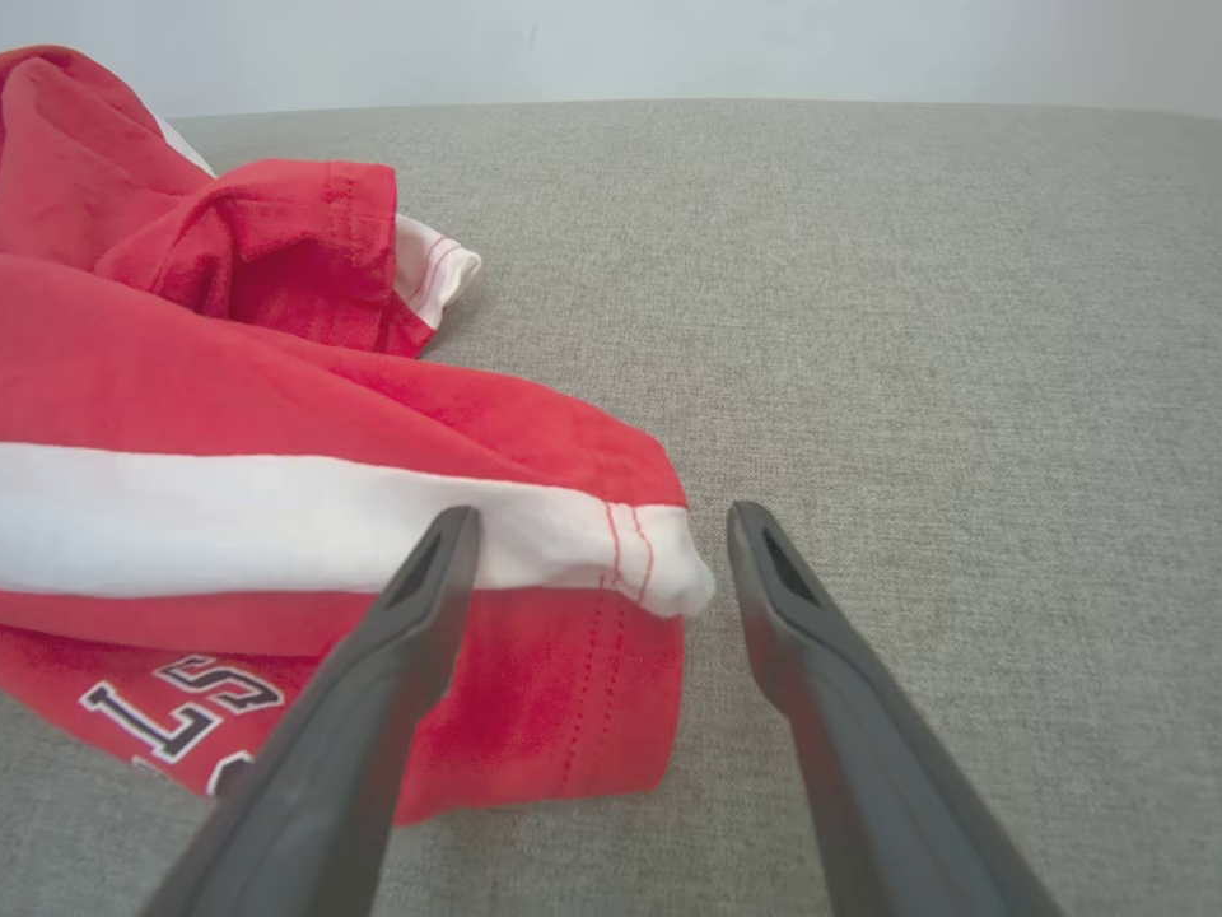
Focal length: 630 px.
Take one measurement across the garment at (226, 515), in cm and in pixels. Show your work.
Physical span ≈ 14.4 cm
Endpoints: (135, 760), (357, 165)
Span in the image = √((357 − 135)² + (760 − 165)²) = 635 px
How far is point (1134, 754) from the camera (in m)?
0.12
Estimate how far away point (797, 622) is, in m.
0.08
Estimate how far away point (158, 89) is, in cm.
54.1
